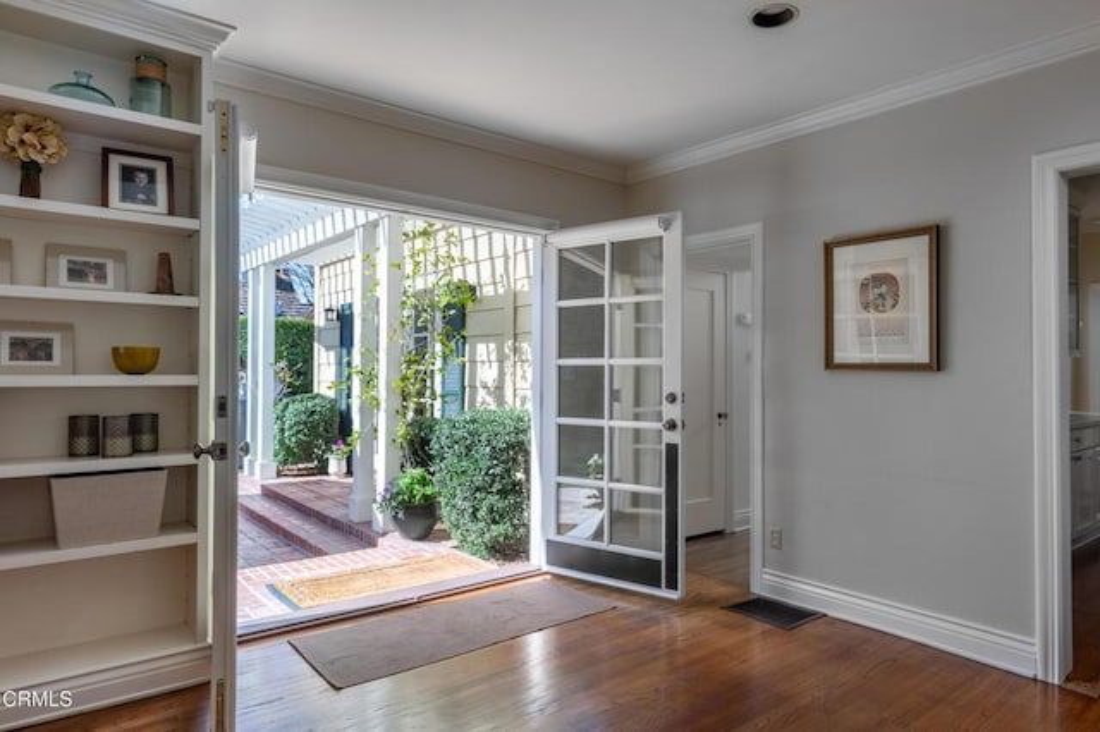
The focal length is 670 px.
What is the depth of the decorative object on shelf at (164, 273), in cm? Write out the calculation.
Edges: (164, 251), (164, 294)
Physical size ≈ 17.1 cm
Apparent size = 294 - 251 = 43 px
Distance = focal length × physical size / apparent size = 670 × 17.1 / 43 = 266.4 cm
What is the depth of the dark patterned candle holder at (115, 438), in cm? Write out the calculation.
Edges: (117, 415), (117, 457)
Physical size ≈ 15.9 cm
Apparent size = 457 - 415 = 42 px
Distance = focal length × physical size / apparent size = 670 × 15.9 / 42 = 253.6 cm
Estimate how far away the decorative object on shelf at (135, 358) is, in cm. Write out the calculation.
Edges: (111, 357), (160, 357)
Physical size ≈ 18.4 cm
Apparent size = 160 - 111 = 49 px
Distance = focal length × physical size / apparent size = 670 × 18.4 / 49 = 251.6 cm
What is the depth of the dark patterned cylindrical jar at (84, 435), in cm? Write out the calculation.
Edges: (84, 414), (84, 457)
Physical size ≈ 15.8 cm
Apparent size = 457 - 414 = 43 px
Distance = focal length × physical size / apparent size = 670 × 15.8 / 43 = 246.2 cm
